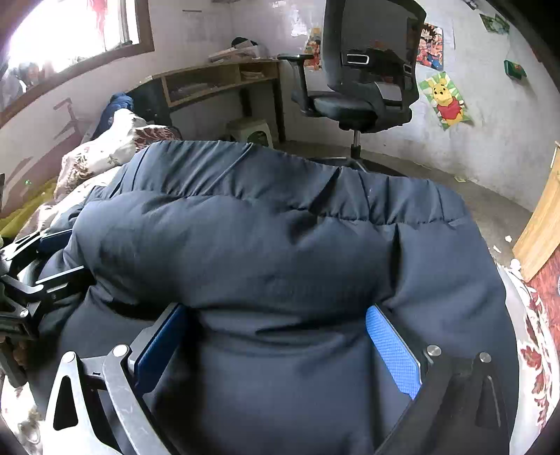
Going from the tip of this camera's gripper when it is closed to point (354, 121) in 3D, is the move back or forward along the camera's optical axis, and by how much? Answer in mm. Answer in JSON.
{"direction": "forward", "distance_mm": 521}

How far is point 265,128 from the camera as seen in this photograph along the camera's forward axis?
1.272 metres

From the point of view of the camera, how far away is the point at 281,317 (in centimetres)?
9.7

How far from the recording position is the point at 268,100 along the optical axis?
1427mm

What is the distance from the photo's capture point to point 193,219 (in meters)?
0.099

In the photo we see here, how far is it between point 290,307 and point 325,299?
17 mm

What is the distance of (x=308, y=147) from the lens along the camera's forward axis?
4.925 feet

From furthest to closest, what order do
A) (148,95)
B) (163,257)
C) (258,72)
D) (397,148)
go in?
(397,148) > (258,72) > (148,95) > (163,257)

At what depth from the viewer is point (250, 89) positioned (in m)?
1.399

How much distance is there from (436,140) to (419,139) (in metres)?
0.142

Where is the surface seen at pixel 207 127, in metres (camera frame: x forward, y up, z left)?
(1.266, 0.786, 0.481)

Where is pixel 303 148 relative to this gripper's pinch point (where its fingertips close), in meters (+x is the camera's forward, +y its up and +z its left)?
(1.370, 0.740, -0.202)

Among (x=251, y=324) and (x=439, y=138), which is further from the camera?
(x=439, y=138)

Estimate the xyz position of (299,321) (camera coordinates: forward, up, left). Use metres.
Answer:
(0.097, -0.038, -0.011)

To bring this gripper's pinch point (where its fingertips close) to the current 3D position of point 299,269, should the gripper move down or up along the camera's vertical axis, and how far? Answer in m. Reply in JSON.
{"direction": "up", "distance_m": 0.024}

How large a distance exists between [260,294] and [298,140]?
175.7 cm

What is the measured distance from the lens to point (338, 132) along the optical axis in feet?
4.664

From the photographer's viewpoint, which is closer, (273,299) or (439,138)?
(273,299)

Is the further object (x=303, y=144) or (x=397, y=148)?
(x=303, y=144)

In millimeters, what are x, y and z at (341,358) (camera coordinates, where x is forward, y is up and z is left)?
(91, -58, -32)

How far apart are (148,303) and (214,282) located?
0.048m

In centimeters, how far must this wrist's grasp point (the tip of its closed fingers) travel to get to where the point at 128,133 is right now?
59.1

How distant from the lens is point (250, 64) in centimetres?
93.5

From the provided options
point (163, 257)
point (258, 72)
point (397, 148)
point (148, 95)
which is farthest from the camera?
point (397, 148)

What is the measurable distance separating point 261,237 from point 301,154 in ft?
4.805

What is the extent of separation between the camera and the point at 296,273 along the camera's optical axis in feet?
0.316

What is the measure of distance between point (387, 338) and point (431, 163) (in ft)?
5.618
